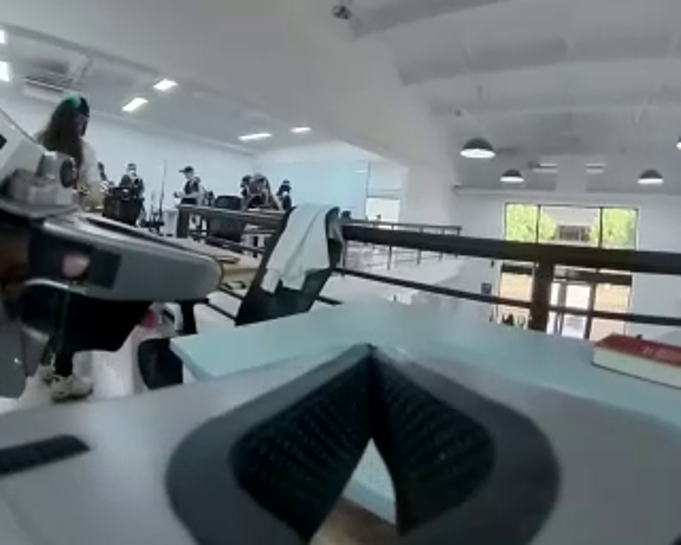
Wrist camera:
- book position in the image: x=654, y=362
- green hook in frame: No
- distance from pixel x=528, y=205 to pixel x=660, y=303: 10.4 ft
